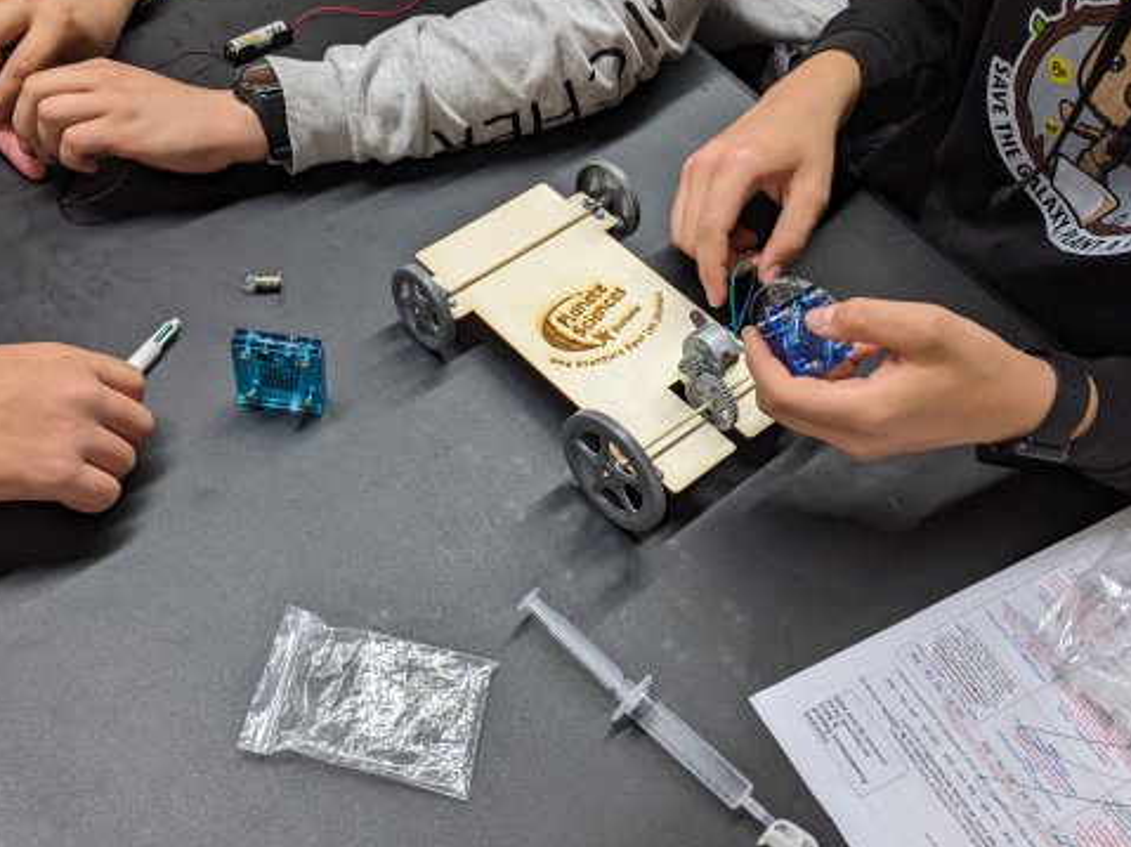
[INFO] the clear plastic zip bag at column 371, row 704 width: 6.5 centimeters
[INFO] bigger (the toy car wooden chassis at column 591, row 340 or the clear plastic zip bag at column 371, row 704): the toy car wooden chassis
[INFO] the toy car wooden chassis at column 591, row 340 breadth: 8.4 centimeters
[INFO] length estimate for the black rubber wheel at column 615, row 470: 7.0 centimeters
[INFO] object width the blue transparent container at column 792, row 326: 5.4 centimeters
